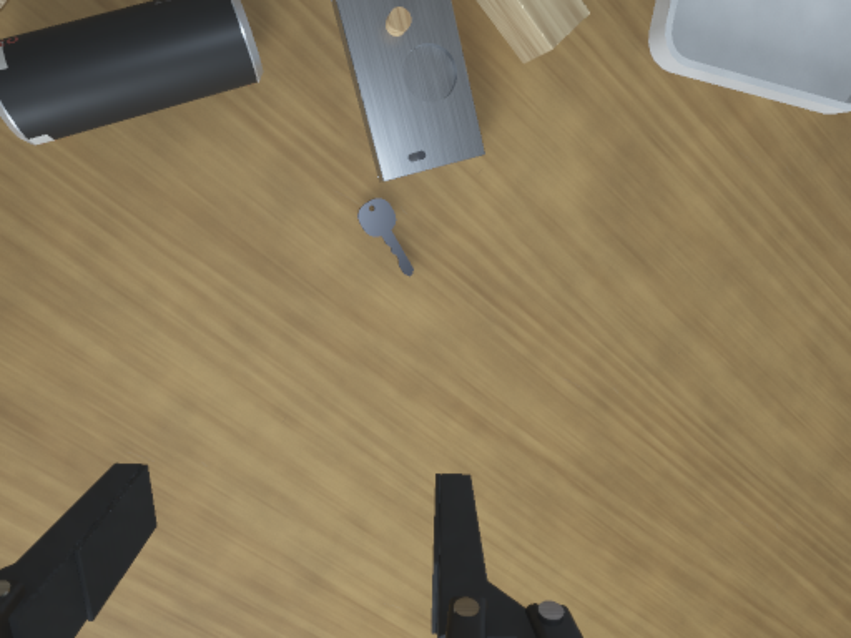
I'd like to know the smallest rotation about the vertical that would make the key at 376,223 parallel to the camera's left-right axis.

60 deg.

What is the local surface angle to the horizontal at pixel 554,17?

0 deg.

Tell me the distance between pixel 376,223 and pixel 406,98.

0.08 meters.

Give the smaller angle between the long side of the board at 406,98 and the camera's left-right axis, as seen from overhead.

75 deg.

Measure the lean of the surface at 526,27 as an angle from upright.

1 deg.

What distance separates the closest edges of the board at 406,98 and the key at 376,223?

0.01 meters.

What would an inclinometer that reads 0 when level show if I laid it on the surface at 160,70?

27 deg.

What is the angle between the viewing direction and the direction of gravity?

18 deg.

